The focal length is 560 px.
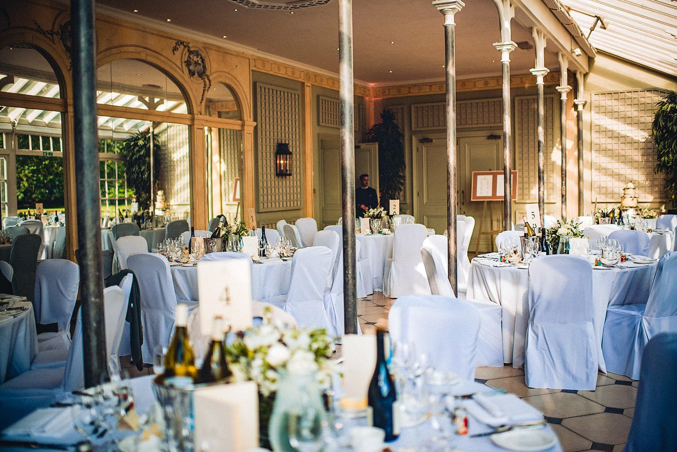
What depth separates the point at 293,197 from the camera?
11.5m

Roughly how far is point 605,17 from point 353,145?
22.3ft

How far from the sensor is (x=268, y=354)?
1567mm

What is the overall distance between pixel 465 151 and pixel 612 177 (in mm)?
3243

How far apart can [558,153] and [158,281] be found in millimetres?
10421

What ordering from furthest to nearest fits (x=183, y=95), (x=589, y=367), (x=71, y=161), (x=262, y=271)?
1. (x=183, y=95)
2. (x=71, y=161)
3. (x=262, y=271)
4. (x=589, y=367)

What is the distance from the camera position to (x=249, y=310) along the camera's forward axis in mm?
1835

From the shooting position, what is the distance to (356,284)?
3.71 meters

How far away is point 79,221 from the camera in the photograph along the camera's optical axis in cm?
237

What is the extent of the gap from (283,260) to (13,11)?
4473mm

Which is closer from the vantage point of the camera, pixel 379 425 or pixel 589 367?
pixel 379 425

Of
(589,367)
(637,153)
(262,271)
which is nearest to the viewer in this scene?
(589,367)

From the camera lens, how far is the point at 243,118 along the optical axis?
10.1 m

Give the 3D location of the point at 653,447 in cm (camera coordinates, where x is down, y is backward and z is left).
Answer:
(81, -205, -114)

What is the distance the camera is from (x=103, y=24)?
7.65 meters

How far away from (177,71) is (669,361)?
8.30 metres

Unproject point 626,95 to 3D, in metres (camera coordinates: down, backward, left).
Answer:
(-2.77, -11.95, -6.09)

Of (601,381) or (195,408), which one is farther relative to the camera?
(601,381)

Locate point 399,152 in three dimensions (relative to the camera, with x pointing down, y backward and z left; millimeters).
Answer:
(-1793, -13797, -1494)

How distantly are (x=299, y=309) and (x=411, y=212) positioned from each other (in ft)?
29.9

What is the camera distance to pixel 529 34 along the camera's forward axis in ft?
31.4

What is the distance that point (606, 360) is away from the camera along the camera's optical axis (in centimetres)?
476
